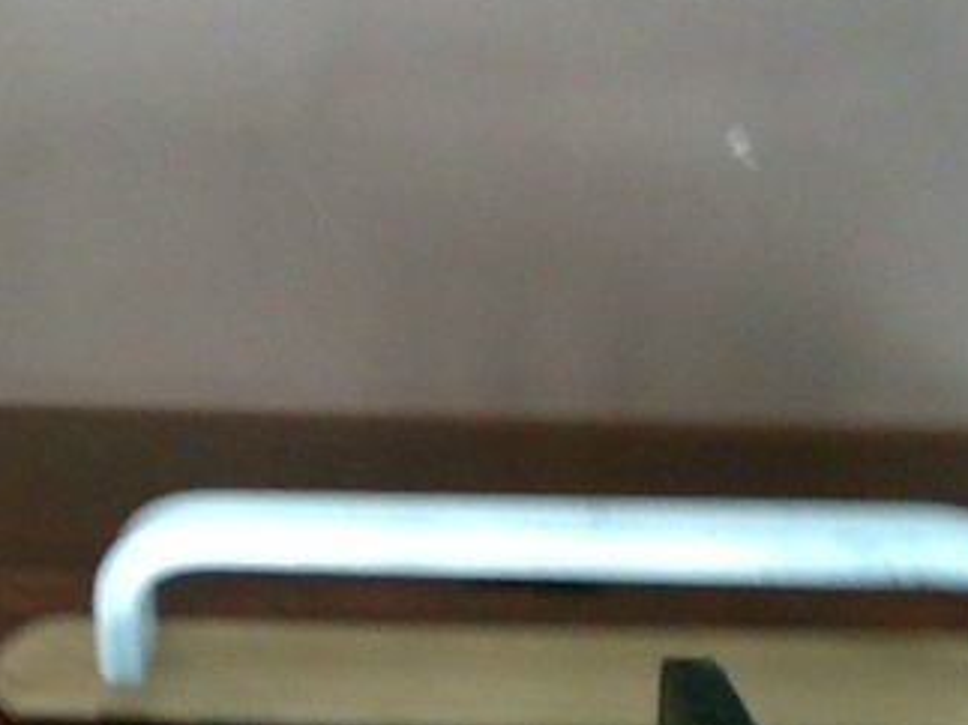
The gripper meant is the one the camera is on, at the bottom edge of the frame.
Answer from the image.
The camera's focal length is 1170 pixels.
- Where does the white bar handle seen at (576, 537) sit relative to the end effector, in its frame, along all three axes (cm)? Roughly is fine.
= right 4, up 1, forward 4
